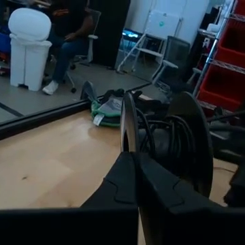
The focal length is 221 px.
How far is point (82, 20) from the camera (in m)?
2.831
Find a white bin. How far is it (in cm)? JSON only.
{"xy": [30, 44], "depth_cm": 244.4}
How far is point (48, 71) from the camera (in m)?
3.109
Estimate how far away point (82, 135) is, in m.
0.418
